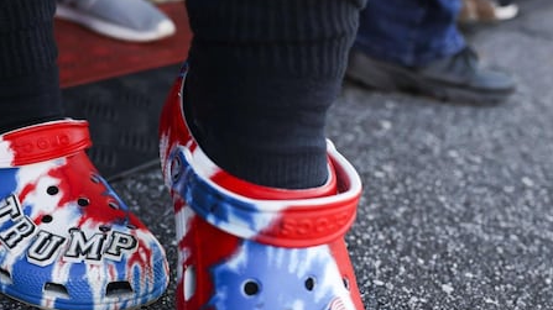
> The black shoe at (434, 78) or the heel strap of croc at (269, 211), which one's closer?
The heel strap of croc
